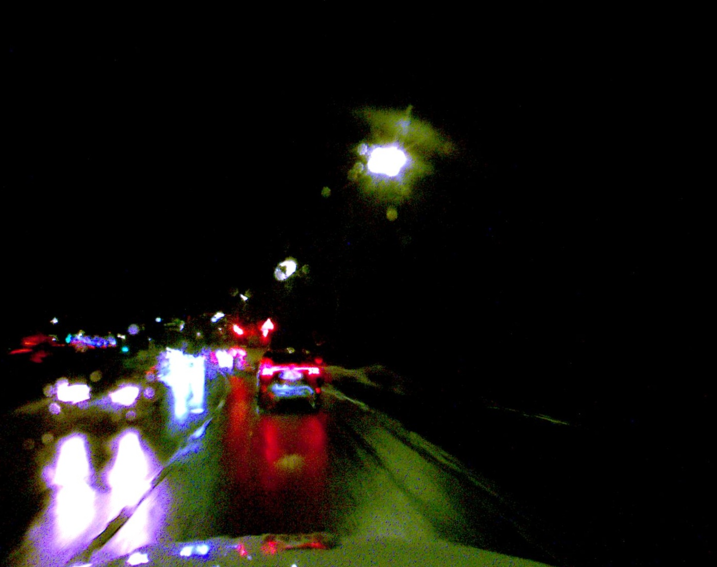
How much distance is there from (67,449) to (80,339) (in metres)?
34.9

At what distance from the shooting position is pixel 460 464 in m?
6.37

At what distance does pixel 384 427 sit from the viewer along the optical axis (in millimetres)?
9330

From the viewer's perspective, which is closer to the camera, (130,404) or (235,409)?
(130,404)

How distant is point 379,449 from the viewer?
284 inches

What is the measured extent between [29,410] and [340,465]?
8.71m

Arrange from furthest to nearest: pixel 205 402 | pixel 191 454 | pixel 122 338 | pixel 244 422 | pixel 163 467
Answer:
pixel 122 338
pixel 205 402
pixel 244 422
pixel 191 454
pixel 163 467

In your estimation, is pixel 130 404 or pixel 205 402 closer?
pixel 130 404

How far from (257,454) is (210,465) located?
2.48ft

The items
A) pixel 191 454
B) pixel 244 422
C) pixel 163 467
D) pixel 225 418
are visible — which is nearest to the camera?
pixel 163 467

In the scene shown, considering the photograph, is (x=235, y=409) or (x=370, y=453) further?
(x=235, y=409)

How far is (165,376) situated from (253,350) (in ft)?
64.2

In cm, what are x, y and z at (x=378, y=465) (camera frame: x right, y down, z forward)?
(27, 236, 636)

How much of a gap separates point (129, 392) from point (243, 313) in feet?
159

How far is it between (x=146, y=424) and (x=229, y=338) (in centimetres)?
2816

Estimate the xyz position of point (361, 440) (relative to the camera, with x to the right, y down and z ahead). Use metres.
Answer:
(0.06, 2.59, 8.15)

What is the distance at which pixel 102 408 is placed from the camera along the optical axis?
409 inches

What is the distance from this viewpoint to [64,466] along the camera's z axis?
597 centimetres

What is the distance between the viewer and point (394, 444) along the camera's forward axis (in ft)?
25.5

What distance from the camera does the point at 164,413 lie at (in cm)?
1140

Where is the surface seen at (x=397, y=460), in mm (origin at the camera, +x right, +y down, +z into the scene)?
(532, 2362, 6622)

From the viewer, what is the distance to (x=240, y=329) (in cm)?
3160

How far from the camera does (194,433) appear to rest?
27.9 ft
